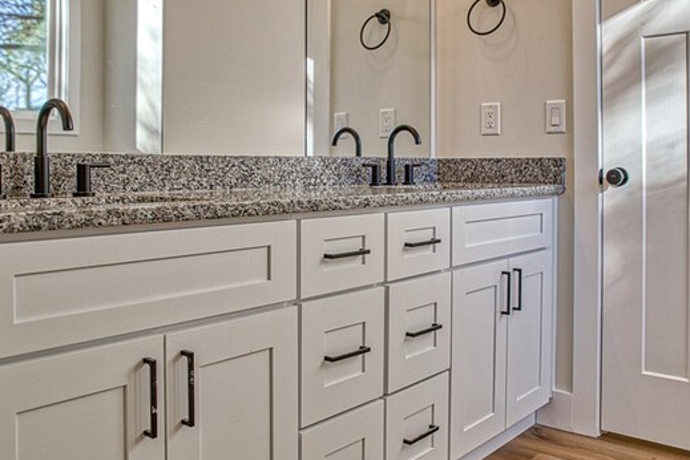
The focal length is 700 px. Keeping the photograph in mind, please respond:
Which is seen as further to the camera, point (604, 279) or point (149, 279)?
point (604, 279)

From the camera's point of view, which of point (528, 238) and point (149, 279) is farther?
point (528, 238)

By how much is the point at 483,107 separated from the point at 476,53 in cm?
21

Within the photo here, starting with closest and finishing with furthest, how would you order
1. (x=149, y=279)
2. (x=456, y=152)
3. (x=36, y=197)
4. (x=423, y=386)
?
(x=149, y=279) → (x=36, y=197) → (x=423, y=386) → (x=456, y=152)

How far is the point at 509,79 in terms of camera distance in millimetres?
2632

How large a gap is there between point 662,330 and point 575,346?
1.00ft

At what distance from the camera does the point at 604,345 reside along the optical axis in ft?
8.04

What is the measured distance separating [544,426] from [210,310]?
5.56 feet

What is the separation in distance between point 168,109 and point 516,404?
57.3 inches

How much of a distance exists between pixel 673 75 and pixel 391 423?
4.79 ft

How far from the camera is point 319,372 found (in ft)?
5.18

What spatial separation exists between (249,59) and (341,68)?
0.41 metres

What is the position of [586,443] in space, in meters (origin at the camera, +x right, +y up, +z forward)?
(0.84, -0.74, 2.43)

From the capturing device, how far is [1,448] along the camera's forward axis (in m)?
1.05

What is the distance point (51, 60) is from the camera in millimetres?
1718

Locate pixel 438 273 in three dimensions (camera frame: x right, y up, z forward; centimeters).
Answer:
(26, -12, 196)

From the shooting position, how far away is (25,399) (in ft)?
3.53

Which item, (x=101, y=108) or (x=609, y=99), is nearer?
(x=101, y=108)

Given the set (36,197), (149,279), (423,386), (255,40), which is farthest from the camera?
(255,40)

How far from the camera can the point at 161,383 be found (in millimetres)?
1252

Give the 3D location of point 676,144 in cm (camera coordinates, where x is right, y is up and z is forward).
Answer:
(109, 28, 227)

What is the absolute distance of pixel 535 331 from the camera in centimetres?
239

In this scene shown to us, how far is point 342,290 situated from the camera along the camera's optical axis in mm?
1634
